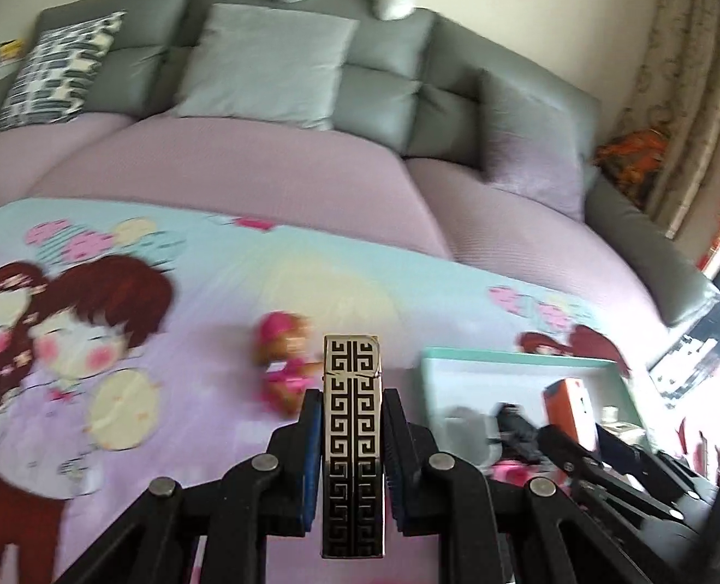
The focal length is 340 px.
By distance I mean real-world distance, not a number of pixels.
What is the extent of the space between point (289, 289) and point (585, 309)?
0.479 metres

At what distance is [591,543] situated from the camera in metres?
0.042

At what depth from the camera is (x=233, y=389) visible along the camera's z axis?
0.224 m

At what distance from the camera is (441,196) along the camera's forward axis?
2.328ft

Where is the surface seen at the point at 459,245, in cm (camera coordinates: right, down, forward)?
(17.5, -8.3, 56.7)

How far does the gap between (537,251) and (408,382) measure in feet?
1.520

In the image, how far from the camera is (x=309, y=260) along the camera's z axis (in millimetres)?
357

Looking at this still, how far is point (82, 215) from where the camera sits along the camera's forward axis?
12.08 inches

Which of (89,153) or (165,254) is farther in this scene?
(89,153)

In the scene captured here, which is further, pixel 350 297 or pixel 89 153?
pixel 89 153

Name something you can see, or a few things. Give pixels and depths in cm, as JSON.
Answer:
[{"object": "metal lighter", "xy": [352, 430], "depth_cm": 9.8}]

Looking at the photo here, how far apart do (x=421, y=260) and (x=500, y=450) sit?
0.882 ft

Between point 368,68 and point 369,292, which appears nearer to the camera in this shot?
point 369,292

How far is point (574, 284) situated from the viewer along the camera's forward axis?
563 millimetres

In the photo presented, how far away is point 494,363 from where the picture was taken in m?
0.294

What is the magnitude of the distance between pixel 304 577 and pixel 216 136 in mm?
696

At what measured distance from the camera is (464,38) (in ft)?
2.746

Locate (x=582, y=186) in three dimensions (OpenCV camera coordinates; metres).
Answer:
(0.848, -0.415, 1.030)
